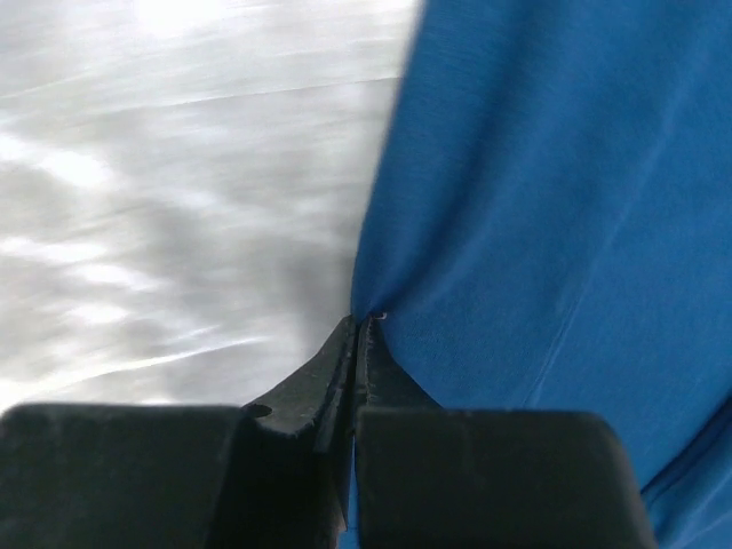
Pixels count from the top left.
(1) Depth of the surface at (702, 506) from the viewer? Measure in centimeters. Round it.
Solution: about 20 centimeters
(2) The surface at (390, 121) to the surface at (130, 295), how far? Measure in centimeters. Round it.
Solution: about 9 centimeters
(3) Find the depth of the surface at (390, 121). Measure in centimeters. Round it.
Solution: about 12 centimeters
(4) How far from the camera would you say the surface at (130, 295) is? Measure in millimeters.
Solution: about 137 millimeters
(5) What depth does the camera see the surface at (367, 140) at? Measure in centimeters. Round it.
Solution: about 12 centimeters
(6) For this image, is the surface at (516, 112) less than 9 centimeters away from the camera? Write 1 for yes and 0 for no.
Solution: 0
